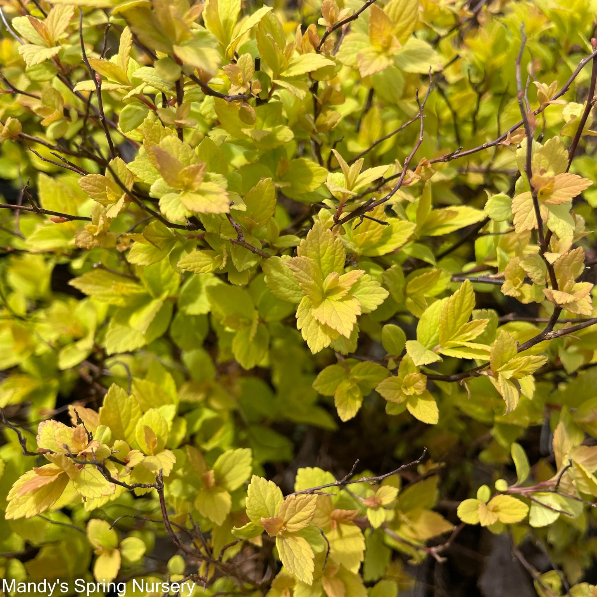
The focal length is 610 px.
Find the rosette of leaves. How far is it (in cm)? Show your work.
Pixel: (324, 290)
Opposite edges: (299, 245), (353, 344)
Span in pixels = sqrt((353 - 299)^2 + (344 - 245)^2) = 113 px
Physical span ≈ 4.2 cm
Distance = focal length * physical span / span in pixels = 610 * 4.2 / 113 = 22.7 cm
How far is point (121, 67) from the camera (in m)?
0.240
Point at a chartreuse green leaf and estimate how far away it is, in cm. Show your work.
Pixel: (520, 462)
Opposite edges: (515, 442), (523, 481)
Span in pixels = sqrt((523 - 515)^2 + (481 - 442)^2) = 40 px
Physical span ≈ 1.8 cm
Distance = focal length * physical span / span in pixels = 610 * 1.8 / 40 = 27.4 cm
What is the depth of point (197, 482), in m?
0.275
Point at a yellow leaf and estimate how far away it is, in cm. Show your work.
Pixel: (456, 312)
Opposite edges: (440, 344), (469, 280)
Span in pixels = sqrt((469 - 440)^2 + (344 - 280)^2) = 70 px
Physical span ≈ 2.8 cm
Distance = focal length * physical span / span in pixels = 610 * 2.8 / 70 = 24.4 cm
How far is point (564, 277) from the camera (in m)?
0.232
